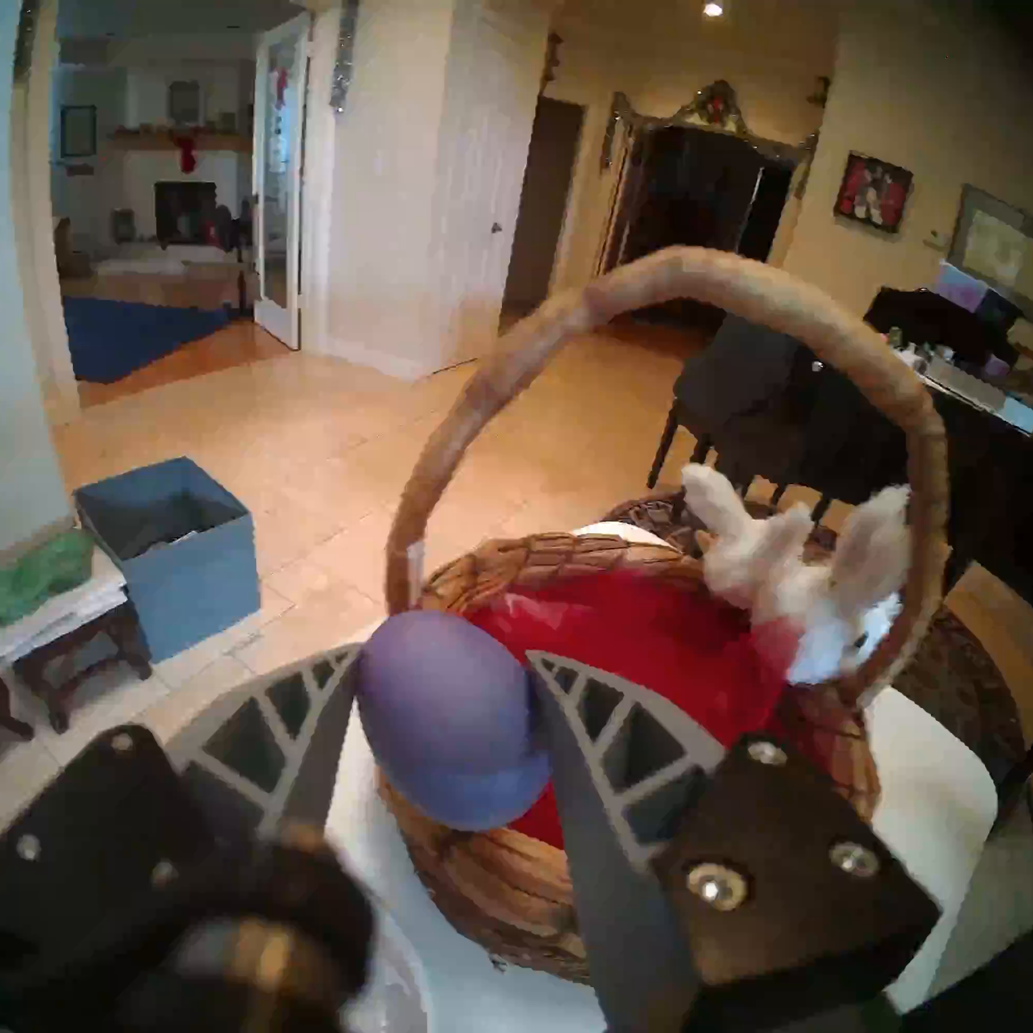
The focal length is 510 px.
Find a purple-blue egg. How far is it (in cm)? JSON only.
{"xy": [445, 697], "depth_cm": 11.0}
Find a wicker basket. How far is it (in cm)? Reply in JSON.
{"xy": [501, 884], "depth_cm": 14.5}
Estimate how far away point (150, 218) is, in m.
4.645
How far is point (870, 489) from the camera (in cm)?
99.7
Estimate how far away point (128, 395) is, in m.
2.495
